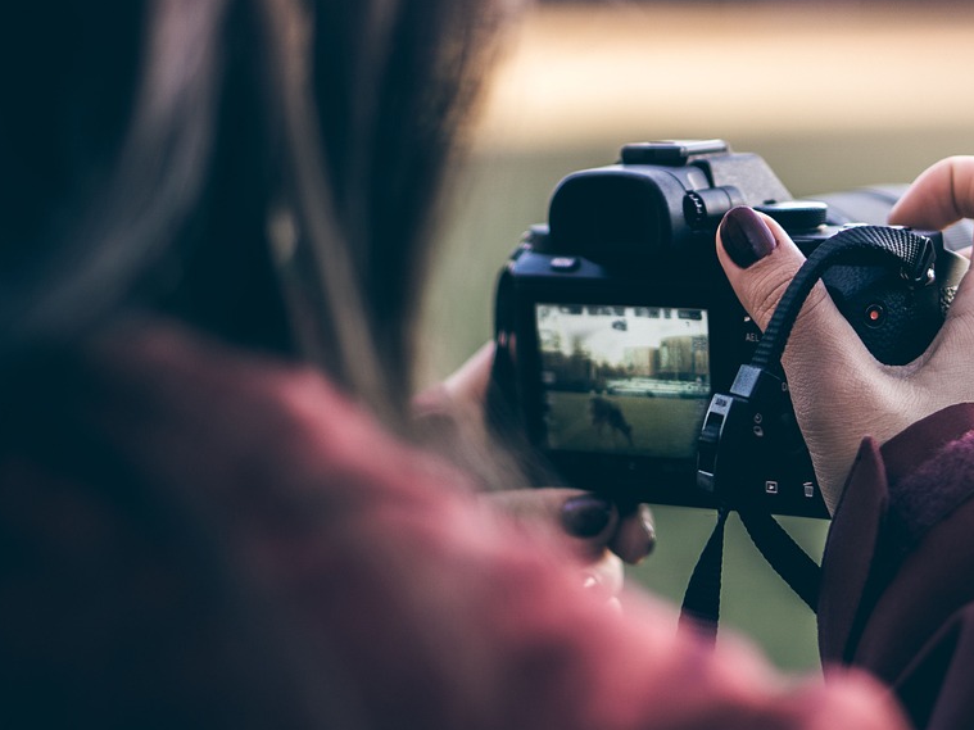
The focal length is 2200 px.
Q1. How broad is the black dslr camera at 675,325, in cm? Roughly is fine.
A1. ~11 centimetres.

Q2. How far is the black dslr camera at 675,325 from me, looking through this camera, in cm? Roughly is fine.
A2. ~63 centimetres.

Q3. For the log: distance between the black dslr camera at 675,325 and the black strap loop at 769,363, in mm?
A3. ~68 millimetres.

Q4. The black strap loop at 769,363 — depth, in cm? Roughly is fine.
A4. ~56 centimetres.

